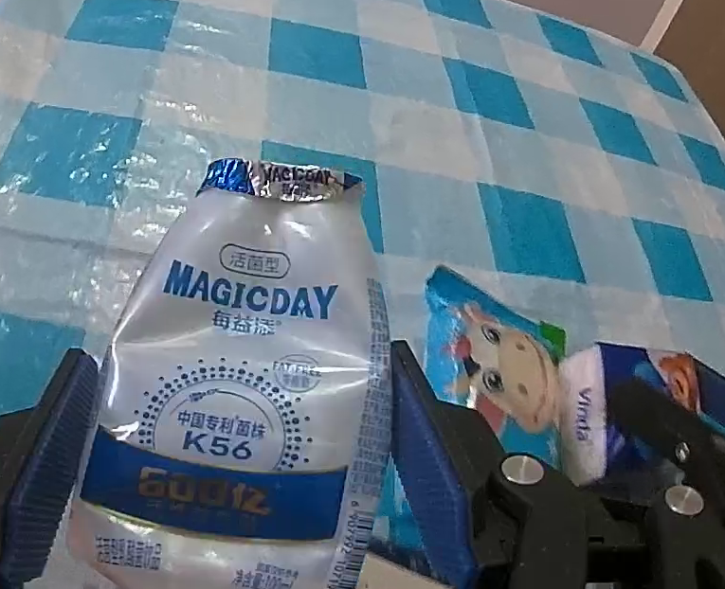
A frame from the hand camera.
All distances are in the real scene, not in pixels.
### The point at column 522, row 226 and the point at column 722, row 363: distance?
About 0.152 m apart.

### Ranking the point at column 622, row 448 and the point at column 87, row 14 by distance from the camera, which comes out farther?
That's the point at column 87, row 14.

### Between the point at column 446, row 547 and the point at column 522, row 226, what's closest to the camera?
The point at column 446, row 547 is closer.

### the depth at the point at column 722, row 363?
The camera is 0.291 m from the point at column 722, row 363.

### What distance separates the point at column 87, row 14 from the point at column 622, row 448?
It's about 0.330 m.

